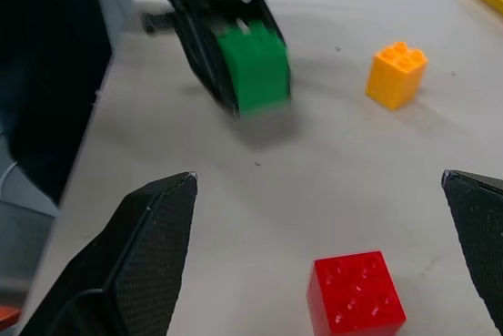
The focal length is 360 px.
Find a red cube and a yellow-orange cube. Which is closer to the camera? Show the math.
Red cube: pixel (357, 312), depth: about 14.0 cm
Yellow-orange cube: pixel (397, 71), depth: about 25.9 cm
Depths: 14.0 < 25.9
Closer: red cube
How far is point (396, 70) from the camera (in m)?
0.260
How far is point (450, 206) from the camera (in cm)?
9.9
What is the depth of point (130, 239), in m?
0.064
